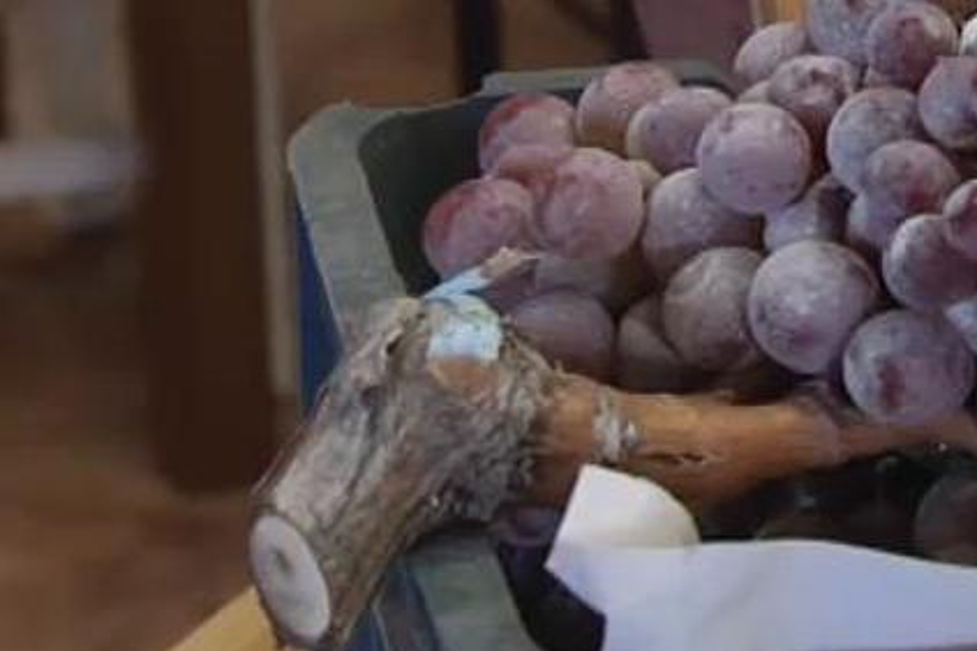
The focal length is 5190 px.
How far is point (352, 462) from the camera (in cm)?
96.4
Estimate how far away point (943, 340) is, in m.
0.99
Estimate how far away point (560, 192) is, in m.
1.03
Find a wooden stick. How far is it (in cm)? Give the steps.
Pixel: (500, 451)
Edge pixels: (257, 492), (964, 416)
Apparent size = √((964 − 257)² + (492 − 416)²) = 711 px
Physical size ≈ 13.4 cm
Depth = focal length × physical size ÷ apparent size = 5190 × 13.4 ÷ 711 = 97.8 cm
